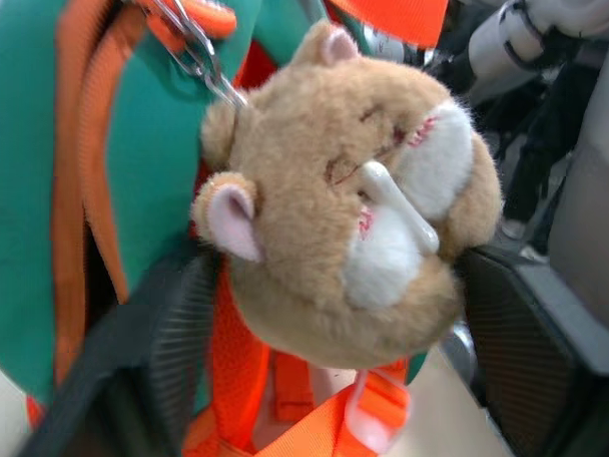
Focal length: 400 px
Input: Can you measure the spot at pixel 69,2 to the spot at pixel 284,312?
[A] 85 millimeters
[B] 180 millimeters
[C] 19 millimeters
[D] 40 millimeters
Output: [A] 85 millimeters
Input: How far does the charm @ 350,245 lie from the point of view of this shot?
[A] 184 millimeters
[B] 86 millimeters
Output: [B] 86 millimeters
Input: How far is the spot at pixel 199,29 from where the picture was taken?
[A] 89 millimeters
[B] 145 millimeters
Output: [A] 89 millimeters
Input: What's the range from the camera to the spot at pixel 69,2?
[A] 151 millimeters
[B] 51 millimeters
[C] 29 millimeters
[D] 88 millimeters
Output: [D] 88 millimeters
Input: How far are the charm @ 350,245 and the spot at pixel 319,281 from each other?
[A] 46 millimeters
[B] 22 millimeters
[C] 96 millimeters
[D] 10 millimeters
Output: [D] 10 millimeters
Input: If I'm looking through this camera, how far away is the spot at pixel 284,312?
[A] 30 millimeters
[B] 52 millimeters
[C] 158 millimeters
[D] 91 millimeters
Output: [D] 91 millimeters
